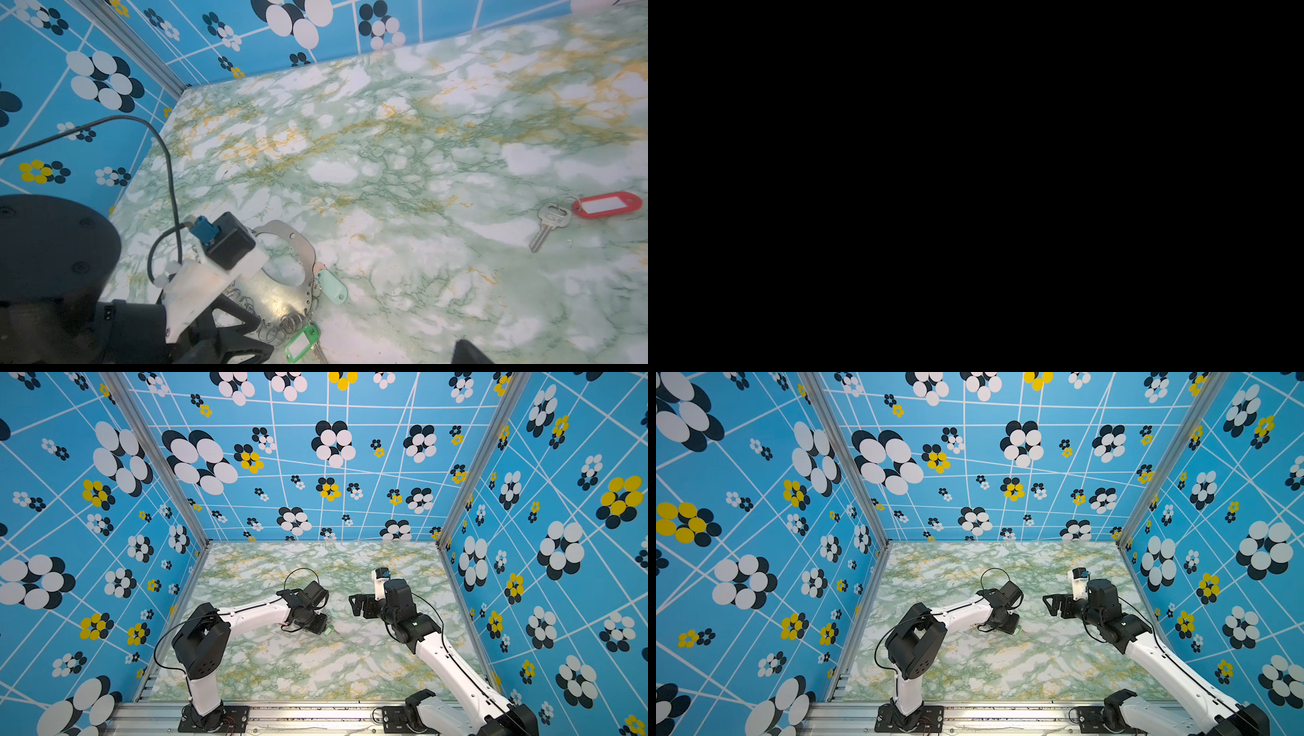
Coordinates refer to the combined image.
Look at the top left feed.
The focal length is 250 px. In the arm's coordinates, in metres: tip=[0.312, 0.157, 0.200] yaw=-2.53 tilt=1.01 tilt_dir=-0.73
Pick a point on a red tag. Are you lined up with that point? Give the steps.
Red tag: at (607, 203)
Where the gripper would land if it went straight down: (396, 355)
Error right in the picture ≈ 0.215 m
Error up in the picture ≈ 0.117 m
Picture right, in the arm's axes = (cos(yaw), sin(yaw)) = (cos(-2.53), sin(-2.53)) = (-0.819, -0.574)
Picture up, in the arm's axes = (-sin(yaw), cos(yaw)) = (0.574, -0.819)
Move = error right * picture right + error up * picture up = 0.215 * (-0.819, -0.574) + 0.117 * (0.574, -0.819) = (-0.109, -0.219) m
New position = tip + move = (0.312, 0.157) + (-0.109, -0.219) = (0.203, -0.062) m
Distance to move = sqrt((-0.109)^2 + (-0.219)^2) = 0.245 m
Lined up (within 0.02 m)? 0.245 >= 0.02, so no
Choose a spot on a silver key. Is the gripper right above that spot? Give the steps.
Silver key: at (550, 223)
Where the gripper would land if it went straight down: (396, 355)
Error right in the picture ≈ 0.166 m
Error up in the picture ≈ 0.106 m
Picture right, in the arm's axes = (cos(yaw), sin(yaw)) = (cos(-2.53), sin(-2.53)) = (-0.819, -0.574)
Picture up, in the arm's axes = (-sin(yaw), cos(yaw)) = (0.574, -0.819)
Move = error right * picture right + error up * picture up = 0.166 * (-0.819, -0.574) + 0.106 * (0.574, -0.819) = (-0.075, -0.182) m
New position = tip + move = (0.312, 0.157) + (-0.075, -0.182) = (0.237, -0.025) m
Distance to move = sqrt((-0.075)^2 + (-0.182)^2) = 0.197 m
Lined up (within 0.02 m)? 0.197 >= 0.02, so no
